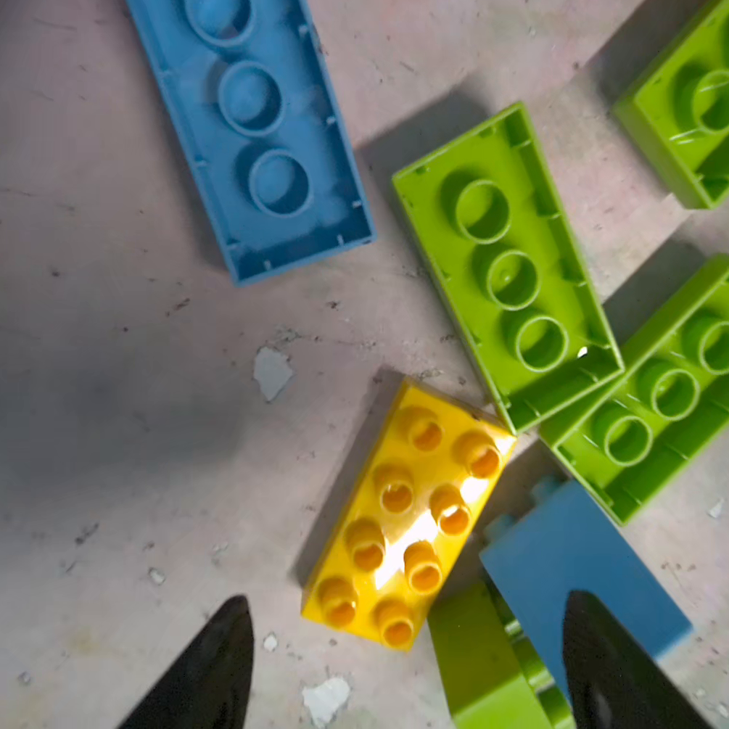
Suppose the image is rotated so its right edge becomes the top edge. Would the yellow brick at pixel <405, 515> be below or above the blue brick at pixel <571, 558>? below
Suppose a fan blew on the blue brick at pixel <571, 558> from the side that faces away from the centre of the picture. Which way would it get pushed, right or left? left
